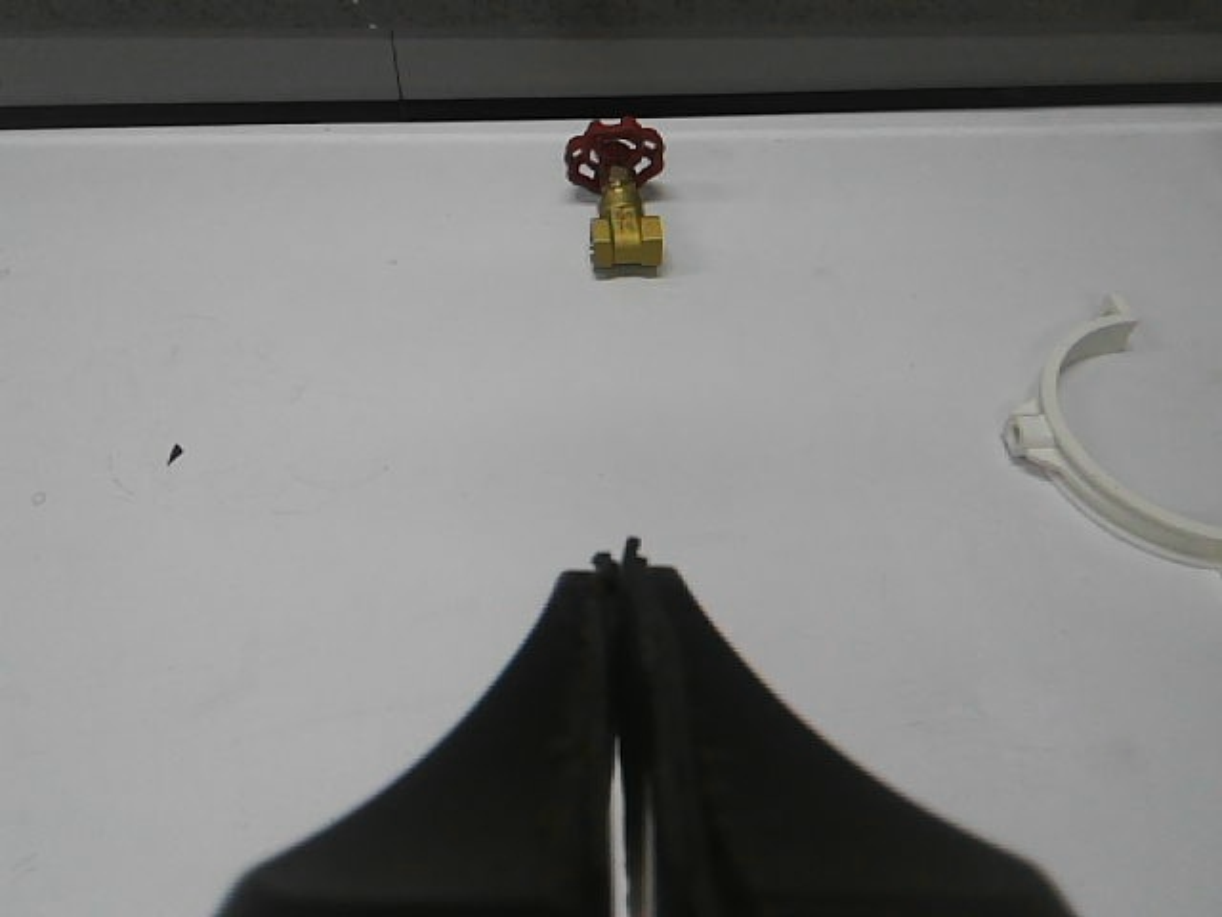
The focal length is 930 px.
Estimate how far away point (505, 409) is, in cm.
40.8
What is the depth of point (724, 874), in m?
0.063
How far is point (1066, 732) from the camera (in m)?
0.325
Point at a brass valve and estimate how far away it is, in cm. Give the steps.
Pixel: (613, 157)
Edge pixels: (613, 123), (619, 264)
Span in the image = √((619 − 613)² + (264 − 123)²) = 141 px
True span ≈ 7.3 cm
Distance = focal length × true span / span in the image = 930 × 7.3 / 141 = 48.1 cm
